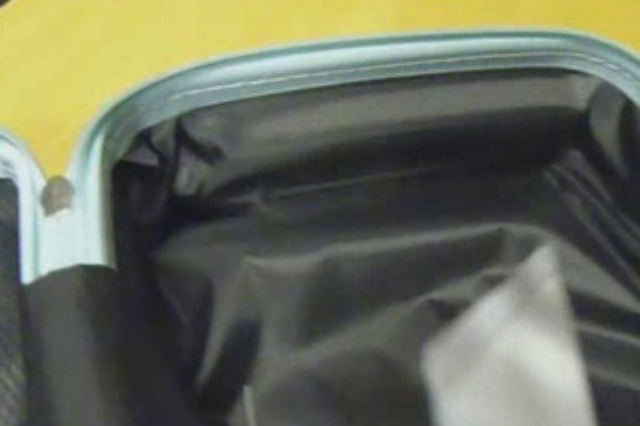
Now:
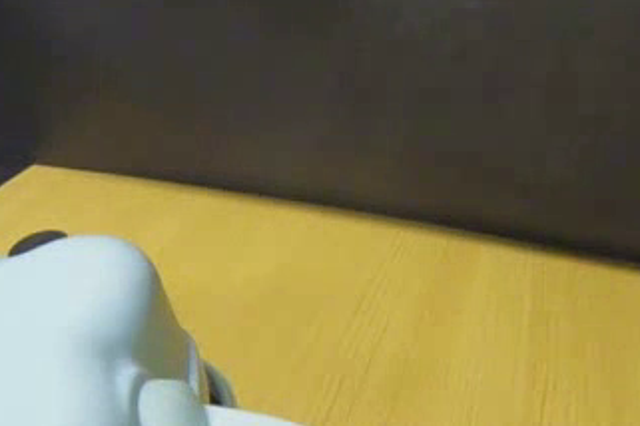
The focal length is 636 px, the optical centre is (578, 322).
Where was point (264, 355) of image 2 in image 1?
hidden
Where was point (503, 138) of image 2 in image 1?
out of view
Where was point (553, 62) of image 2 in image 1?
out of view
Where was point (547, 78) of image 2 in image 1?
out of view
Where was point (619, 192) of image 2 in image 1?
out of view
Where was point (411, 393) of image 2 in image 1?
out of view
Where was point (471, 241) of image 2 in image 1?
out of view
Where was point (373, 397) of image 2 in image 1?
out of view
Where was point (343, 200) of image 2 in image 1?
out of view
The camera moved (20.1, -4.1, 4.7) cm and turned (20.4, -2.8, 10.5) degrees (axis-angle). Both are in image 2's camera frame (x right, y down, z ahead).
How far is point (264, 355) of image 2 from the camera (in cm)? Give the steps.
Match in image 1: hidden, so can't triangulate
Depth ≈ 35.3 cm
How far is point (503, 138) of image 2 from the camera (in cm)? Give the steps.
Match in image 1: out of view, so can't triangulate
Depth ≈ 44.9 cm
